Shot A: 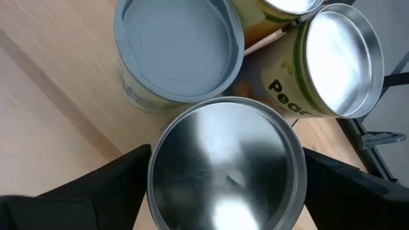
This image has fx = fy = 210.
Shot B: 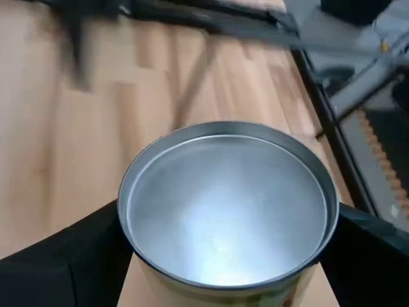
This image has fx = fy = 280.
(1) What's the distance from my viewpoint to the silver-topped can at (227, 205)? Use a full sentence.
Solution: The camera depth at the silver-topped can at (227, 205) is 9.6 cm.
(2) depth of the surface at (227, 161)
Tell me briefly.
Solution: The surface at (227, 161) is at a depth of 10.9 cm.
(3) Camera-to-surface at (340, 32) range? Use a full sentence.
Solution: The surface at (340, 32) appears at a camera distance of 214.4 cm.
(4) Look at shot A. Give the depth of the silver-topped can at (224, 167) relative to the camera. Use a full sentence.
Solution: The silver-topped can at (224, 167) appears at a camera distance of 8.3 cm.
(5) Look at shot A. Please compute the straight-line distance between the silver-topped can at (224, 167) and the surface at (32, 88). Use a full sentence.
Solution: The 3D distance between the silver-topped can at (224, 167) and the surface at (32, 88) comes to 19.5 cm.
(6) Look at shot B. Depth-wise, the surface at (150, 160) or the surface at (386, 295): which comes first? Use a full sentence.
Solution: Comparing the surface at (150, 160) and the surface at (386, 295), the smaller distance from the camera belongs to the surface at (386, 295).
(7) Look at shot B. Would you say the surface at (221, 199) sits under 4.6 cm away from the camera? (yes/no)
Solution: No
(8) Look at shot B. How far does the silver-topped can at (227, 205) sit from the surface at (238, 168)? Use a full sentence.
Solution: The distance of the surface at (238, 168) from the silver-topped can at (227, 205) is about 1.7 cm.
